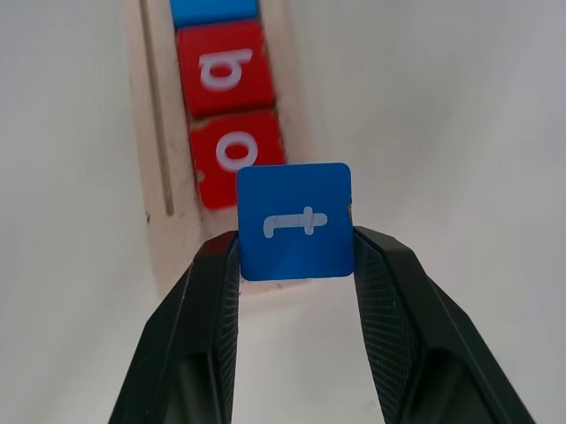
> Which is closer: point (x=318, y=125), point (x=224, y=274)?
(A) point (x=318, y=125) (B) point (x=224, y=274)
(B)
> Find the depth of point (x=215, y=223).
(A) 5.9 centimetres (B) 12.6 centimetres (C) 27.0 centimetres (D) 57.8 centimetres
(B)
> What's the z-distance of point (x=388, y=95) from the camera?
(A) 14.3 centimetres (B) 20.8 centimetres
(A)
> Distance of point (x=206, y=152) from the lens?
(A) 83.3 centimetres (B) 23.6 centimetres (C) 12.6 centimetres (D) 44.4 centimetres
(C)
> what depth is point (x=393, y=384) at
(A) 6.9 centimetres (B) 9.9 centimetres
(A)
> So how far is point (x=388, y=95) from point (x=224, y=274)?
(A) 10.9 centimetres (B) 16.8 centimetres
(A)
